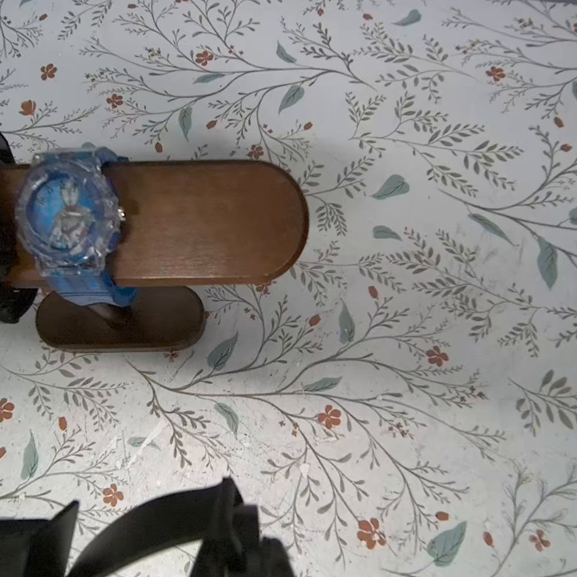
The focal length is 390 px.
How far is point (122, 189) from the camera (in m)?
0.162
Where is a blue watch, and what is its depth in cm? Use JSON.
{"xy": [70, 215], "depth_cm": 14.7}
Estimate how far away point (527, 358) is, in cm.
29.2
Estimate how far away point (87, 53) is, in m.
0.373
